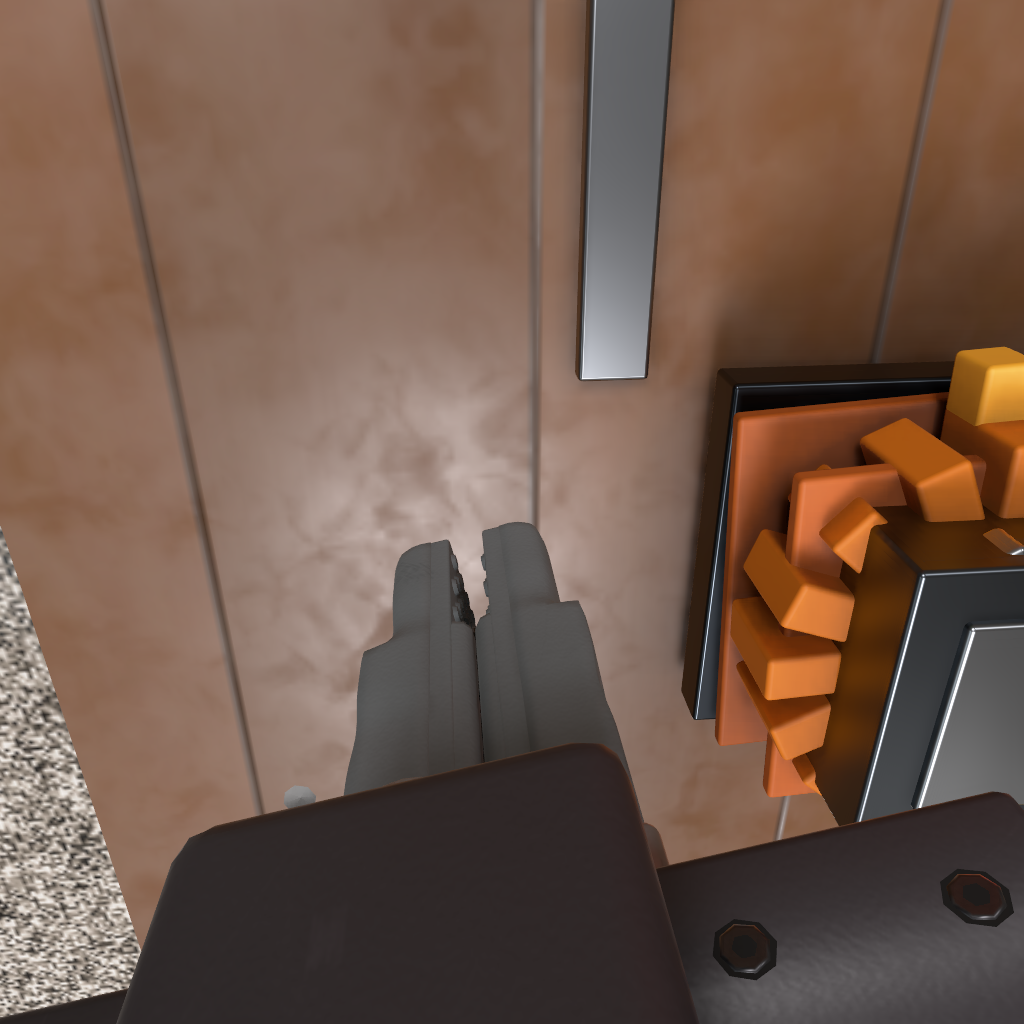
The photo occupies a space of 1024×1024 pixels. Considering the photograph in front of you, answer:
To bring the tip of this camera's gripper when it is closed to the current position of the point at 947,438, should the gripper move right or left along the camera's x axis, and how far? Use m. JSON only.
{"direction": "right", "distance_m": 0.156}

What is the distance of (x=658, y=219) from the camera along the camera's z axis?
29.2 cm

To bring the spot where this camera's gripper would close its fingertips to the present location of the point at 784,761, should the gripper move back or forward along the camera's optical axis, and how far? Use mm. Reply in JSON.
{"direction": "forward", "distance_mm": 156}

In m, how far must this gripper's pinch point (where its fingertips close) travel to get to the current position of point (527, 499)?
0.19

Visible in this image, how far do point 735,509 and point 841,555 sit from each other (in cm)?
5.3

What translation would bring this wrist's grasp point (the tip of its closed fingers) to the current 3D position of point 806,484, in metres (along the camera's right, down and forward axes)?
(0.099, -0.025, 0.101)

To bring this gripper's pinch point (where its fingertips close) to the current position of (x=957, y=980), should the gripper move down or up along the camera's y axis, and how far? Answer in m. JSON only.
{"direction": "down", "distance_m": 0.017}

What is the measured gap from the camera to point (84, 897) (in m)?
1.60

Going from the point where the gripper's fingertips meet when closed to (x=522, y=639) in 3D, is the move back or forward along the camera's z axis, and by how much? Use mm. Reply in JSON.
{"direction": "back", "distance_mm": 40}

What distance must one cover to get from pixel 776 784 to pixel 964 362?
170 mm

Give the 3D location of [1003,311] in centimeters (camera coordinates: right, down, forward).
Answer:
(19.9, -8.1, 32.9)

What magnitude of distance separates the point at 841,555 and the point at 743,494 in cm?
5.2

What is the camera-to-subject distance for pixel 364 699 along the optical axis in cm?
11.4

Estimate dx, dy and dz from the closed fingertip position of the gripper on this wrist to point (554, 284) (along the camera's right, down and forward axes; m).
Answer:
(0.022, -0.102, 0.151)

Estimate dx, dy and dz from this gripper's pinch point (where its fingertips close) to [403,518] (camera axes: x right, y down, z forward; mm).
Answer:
(-41, -13, 191)

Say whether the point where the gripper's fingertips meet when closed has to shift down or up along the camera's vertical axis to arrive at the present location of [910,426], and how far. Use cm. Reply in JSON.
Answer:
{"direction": "up", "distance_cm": 4.5}

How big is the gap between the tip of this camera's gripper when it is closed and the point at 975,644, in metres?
0.16

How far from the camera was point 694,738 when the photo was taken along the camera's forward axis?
1.377 feet

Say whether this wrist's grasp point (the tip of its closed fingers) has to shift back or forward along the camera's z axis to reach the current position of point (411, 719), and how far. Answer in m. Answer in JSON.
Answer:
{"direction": "back", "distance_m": 0.050}

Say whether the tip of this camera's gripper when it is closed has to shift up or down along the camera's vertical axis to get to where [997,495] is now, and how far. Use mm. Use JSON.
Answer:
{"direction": "up", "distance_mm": 21}
